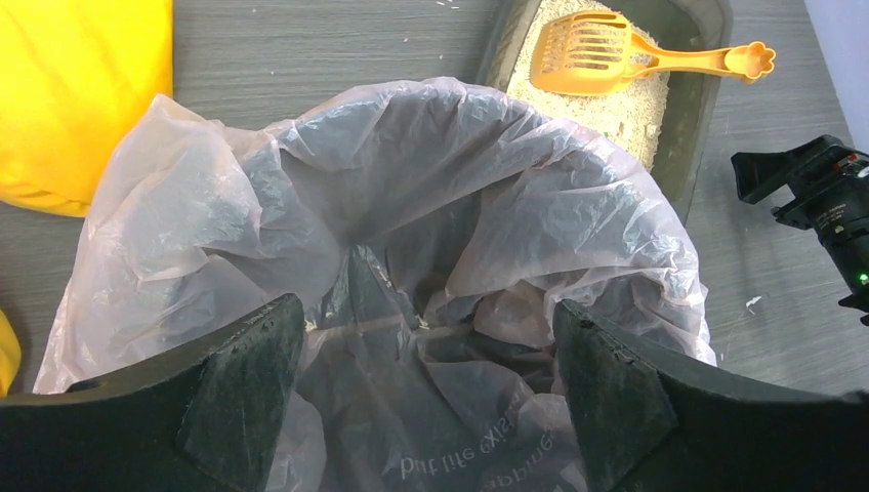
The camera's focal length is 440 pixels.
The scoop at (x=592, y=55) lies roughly 43 cm from the fingertips.
